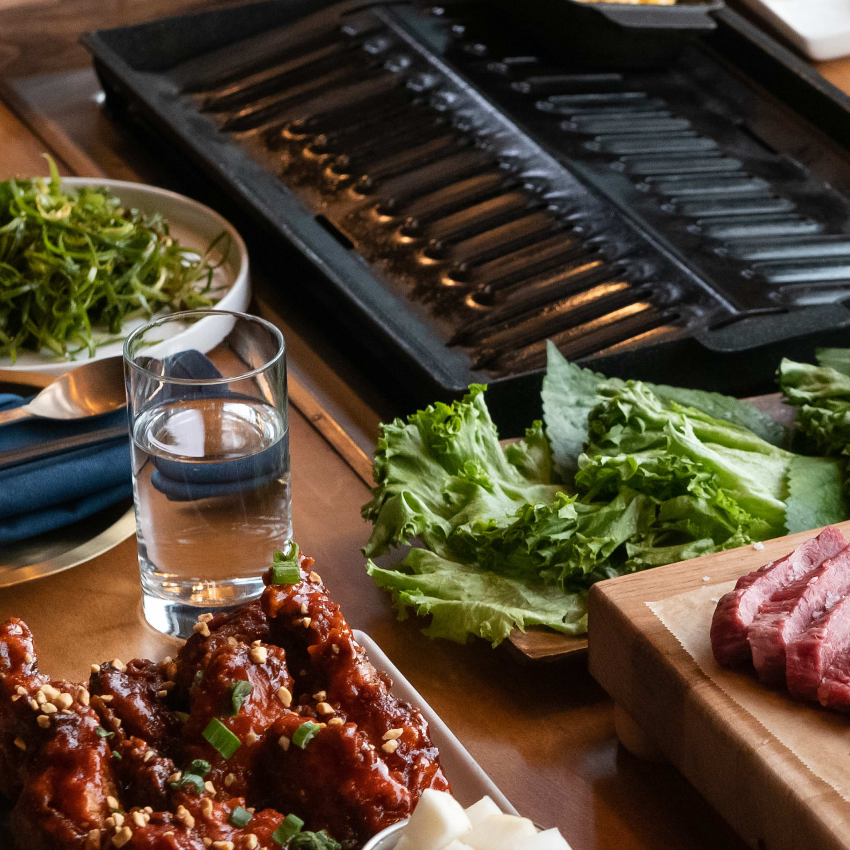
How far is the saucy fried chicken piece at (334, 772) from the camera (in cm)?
199.1
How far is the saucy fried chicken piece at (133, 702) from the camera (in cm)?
202.0
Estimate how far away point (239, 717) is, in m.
2.010
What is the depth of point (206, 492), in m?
2.125
